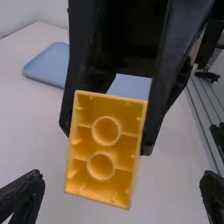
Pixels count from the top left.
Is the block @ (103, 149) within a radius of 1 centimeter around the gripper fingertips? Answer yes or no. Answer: No.
